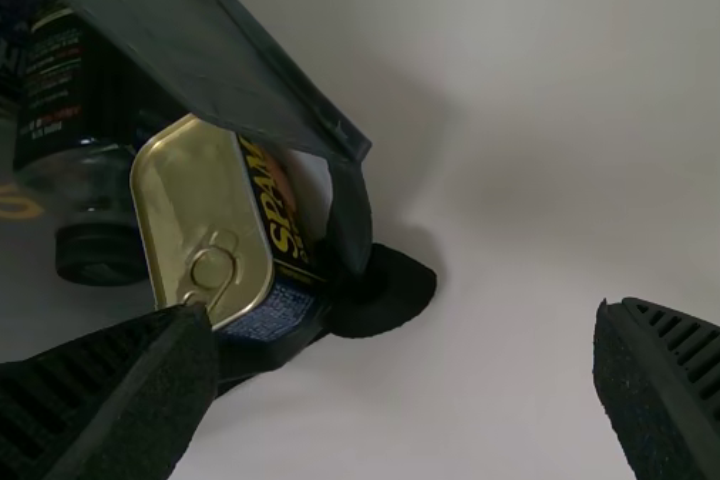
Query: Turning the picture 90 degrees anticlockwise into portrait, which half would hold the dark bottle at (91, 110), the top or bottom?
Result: bottom
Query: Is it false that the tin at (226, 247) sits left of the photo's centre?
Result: no
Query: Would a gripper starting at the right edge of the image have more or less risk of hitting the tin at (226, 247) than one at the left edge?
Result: less
